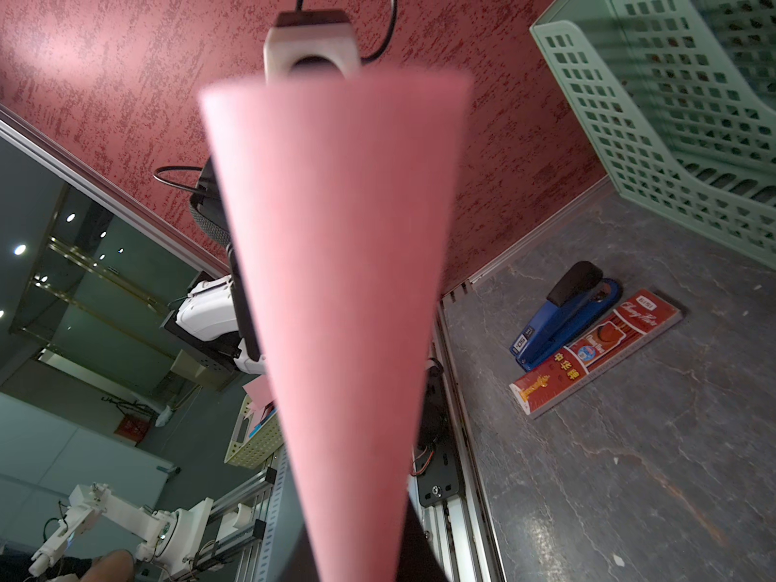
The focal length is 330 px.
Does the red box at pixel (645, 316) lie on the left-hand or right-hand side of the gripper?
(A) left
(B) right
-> B
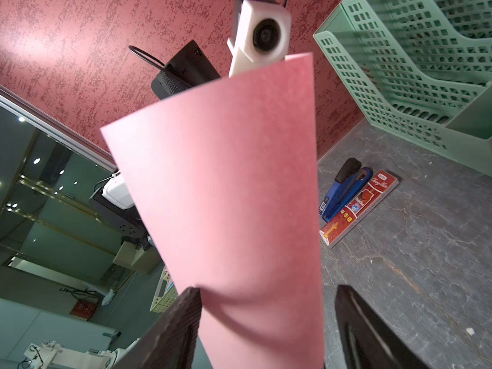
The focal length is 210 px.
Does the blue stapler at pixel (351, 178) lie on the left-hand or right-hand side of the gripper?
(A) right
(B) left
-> A
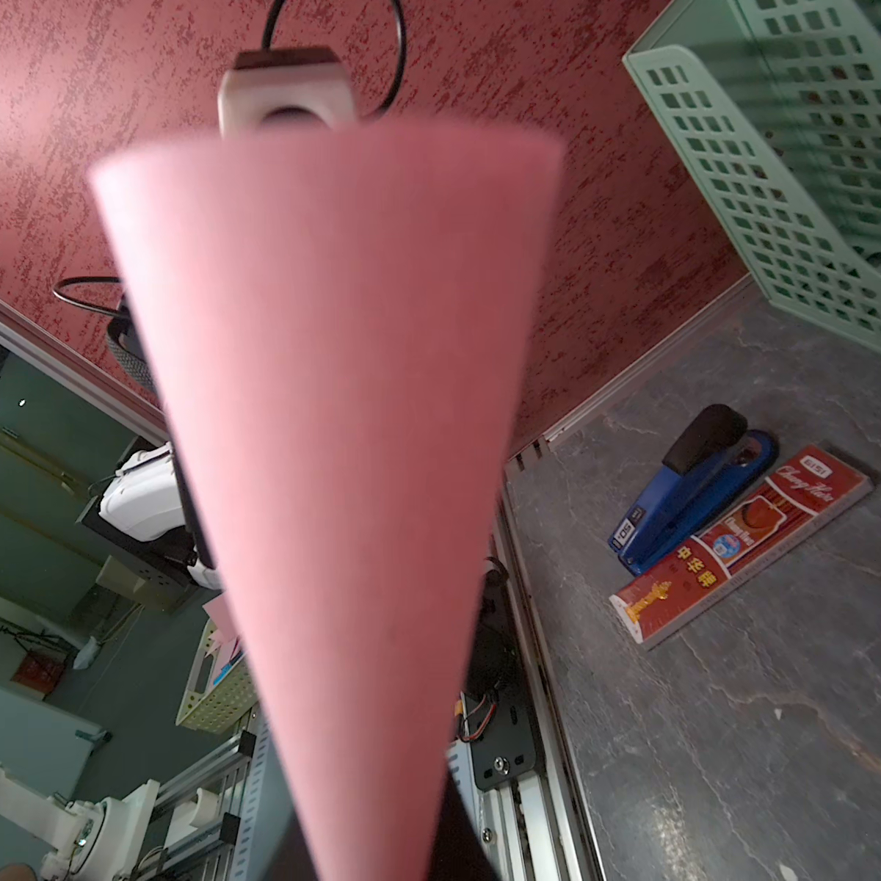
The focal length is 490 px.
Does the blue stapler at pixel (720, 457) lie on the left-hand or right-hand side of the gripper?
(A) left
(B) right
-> B
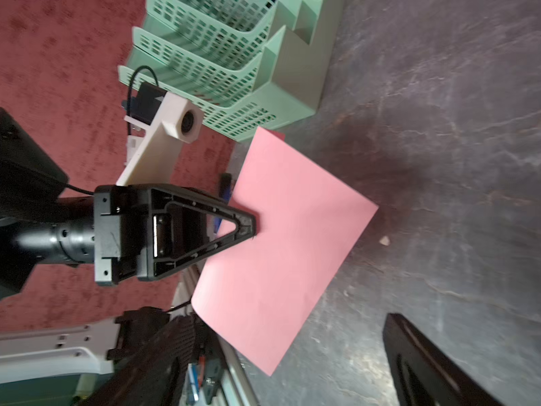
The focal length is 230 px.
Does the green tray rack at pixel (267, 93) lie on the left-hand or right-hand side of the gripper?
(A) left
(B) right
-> A
